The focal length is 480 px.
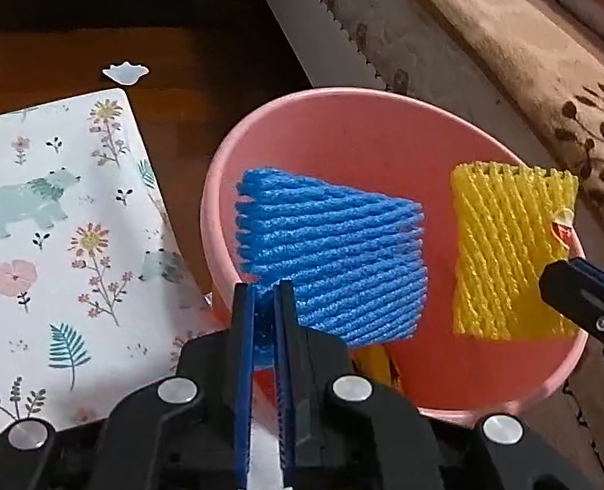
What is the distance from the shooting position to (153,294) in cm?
21.9

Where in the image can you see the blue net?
[332,257]

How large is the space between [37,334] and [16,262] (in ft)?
0.140

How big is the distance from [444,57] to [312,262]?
0.560 meters

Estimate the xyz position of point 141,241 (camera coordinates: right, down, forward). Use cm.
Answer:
(-8.0, -0.1, 23.4)

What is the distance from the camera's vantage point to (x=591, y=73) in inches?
19.17

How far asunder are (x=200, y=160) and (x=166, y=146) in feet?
0.268

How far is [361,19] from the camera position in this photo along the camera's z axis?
2.593 ft

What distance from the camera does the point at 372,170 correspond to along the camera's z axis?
13.44 inches

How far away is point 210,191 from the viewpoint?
8.64 inches

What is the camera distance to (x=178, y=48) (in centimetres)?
119.1

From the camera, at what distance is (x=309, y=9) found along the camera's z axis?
39.04 inches

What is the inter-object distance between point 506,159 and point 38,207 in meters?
0.294

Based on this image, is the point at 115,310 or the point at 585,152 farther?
the point at 585,152

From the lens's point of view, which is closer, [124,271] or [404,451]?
[404,451]

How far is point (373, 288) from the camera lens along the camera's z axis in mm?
165

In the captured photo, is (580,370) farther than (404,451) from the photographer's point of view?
Yes

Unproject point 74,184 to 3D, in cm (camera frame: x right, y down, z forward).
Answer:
(-12.7, -3.1, 24.7)
